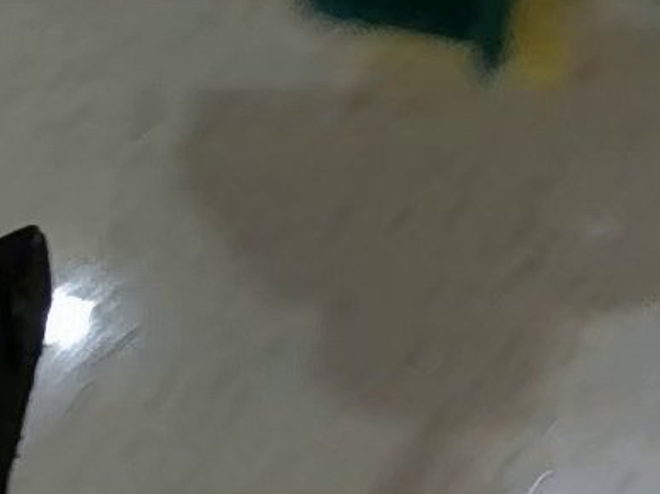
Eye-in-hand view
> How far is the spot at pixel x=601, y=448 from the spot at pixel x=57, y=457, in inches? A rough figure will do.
about 3 in
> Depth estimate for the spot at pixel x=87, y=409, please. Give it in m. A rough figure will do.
about 0.17 m
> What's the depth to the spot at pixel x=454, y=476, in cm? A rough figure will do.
about 17 cm
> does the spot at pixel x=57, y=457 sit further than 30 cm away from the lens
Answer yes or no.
no
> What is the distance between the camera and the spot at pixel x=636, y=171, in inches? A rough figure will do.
about 6 in
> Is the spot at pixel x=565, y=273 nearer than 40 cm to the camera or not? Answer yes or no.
yes
